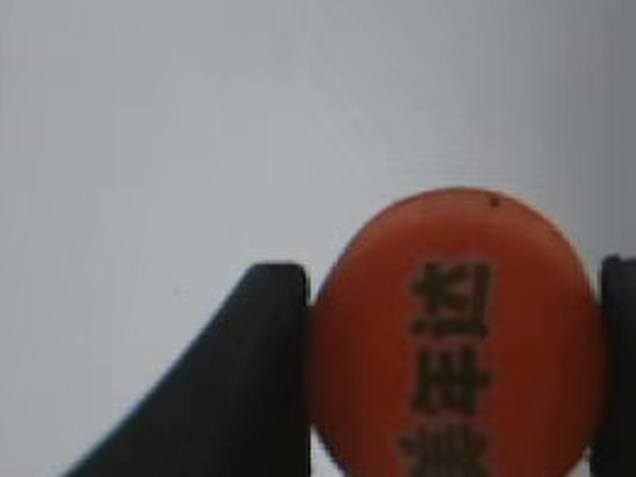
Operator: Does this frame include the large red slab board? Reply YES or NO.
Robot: NO.
Operator: Point to the orange cap. Answer "not visible" if you can't see it.
Robot: column 458, row 351
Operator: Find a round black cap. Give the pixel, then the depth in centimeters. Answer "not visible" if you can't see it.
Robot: not visible
Operator: Need the farther of the spot at column 355, row 470 and the spot at column 343, row 196 from the camera.
Robot: The spot at column 343, row 196.
